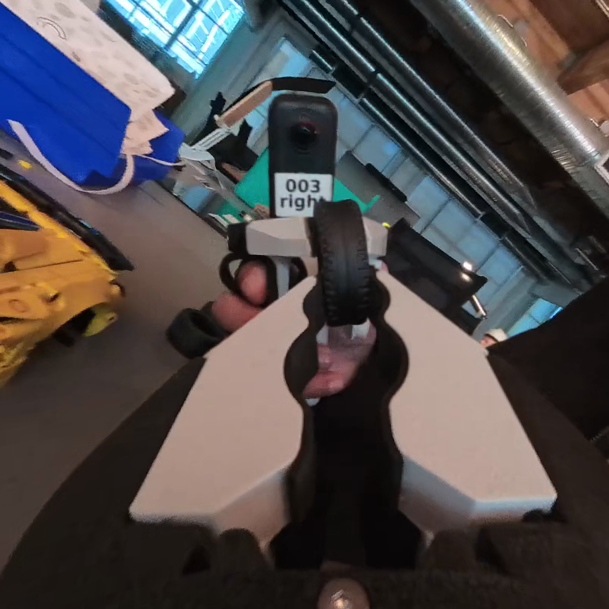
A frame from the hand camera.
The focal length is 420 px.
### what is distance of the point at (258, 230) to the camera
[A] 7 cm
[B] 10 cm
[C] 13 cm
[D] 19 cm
[D]

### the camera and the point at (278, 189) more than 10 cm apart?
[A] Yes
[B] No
[A]

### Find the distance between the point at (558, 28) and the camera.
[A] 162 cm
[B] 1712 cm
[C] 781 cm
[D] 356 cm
[D]

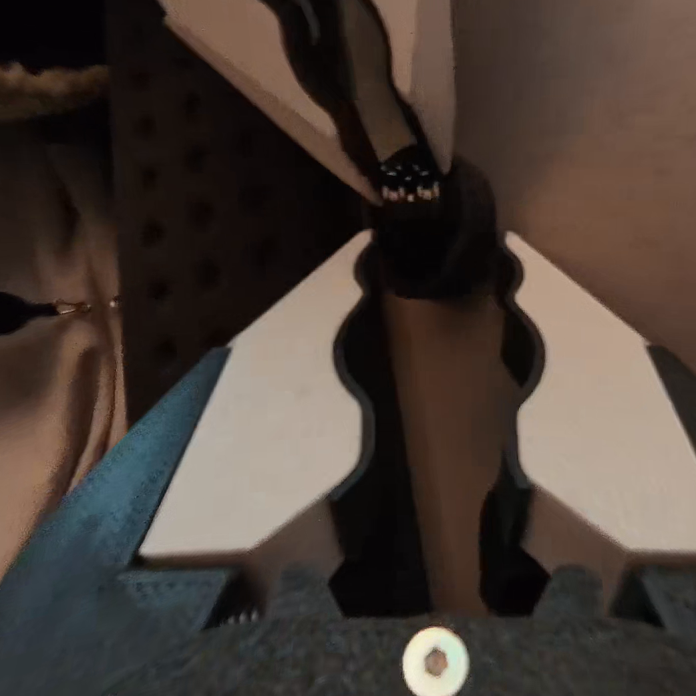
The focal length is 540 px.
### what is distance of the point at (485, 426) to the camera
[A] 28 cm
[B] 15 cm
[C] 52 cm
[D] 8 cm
[B]

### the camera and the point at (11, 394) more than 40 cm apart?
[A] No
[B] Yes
[A]

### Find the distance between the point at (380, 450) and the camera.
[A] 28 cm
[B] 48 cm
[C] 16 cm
[C]

